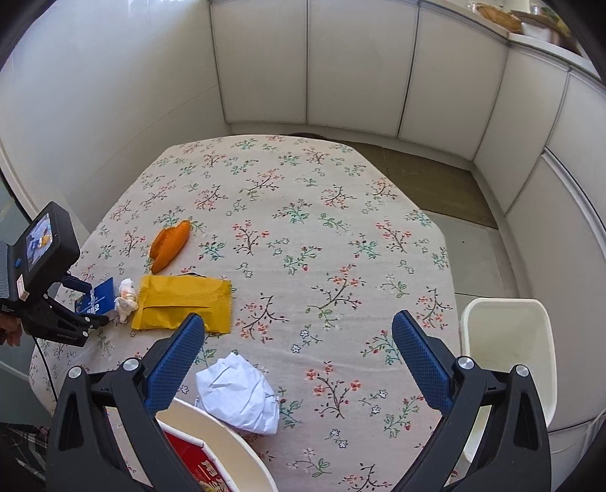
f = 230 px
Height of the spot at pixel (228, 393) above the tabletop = 58 mm
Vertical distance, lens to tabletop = 237 mm
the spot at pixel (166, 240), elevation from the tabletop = 20 mm
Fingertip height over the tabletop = 111 mm
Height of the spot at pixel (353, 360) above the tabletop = 0 mm
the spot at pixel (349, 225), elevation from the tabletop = 0 mm
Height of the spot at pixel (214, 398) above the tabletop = 61 mm
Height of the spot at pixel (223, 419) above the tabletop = 63 mm
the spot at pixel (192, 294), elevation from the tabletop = 17 mm
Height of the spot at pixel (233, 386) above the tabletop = 56 mm
